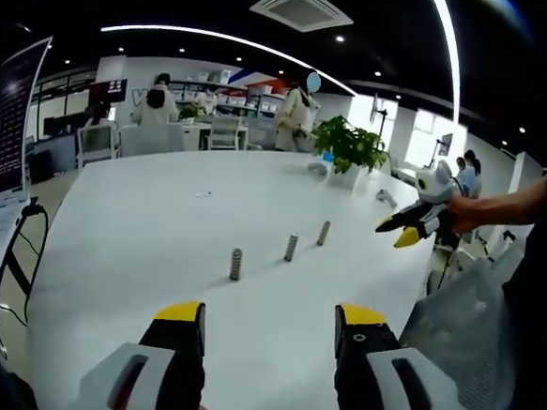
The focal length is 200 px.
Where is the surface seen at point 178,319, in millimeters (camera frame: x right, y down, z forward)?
(-46, 55, 77)

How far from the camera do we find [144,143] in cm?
96.1

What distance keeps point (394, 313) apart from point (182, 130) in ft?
4.59

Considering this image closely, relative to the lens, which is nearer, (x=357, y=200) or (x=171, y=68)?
(x=357, y=200)

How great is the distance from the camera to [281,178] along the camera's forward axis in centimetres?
84.1

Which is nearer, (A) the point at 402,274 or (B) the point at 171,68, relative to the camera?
(A) the point at 402,274

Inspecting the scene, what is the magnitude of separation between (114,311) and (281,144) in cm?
177.0

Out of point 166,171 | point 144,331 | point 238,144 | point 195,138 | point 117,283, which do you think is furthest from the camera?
point 238,144

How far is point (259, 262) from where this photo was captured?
1.142 feet

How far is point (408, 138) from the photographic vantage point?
173.20 inches

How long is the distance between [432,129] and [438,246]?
3.62 meters

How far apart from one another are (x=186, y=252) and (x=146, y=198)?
271 millimetres

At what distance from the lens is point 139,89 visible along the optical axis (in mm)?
3742

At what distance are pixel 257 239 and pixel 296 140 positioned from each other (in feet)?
4.83

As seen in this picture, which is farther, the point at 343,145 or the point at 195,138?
the point at 195,138

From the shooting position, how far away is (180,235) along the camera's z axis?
0.37 meters

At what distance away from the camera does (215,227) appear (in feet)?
1.38

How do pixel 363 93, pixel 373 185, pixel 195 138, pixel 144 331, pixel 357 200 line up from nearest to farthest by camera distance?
pixel 144 331 → pixel 357 200 → pixel 373 185 → pixel 195 138 → pixel 363 93

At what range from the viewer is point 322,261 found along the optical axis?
381 millimetres

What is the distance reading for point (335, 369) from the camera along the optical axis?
175mm

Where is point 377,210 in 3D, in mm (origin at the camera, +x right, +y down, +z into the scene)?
(420, 19, 723)

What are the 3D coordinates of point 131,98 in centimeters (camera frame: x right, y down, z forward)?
(-377.5, -291.1, 374.3)

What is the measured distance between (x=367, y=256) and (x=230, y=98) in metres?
5.81
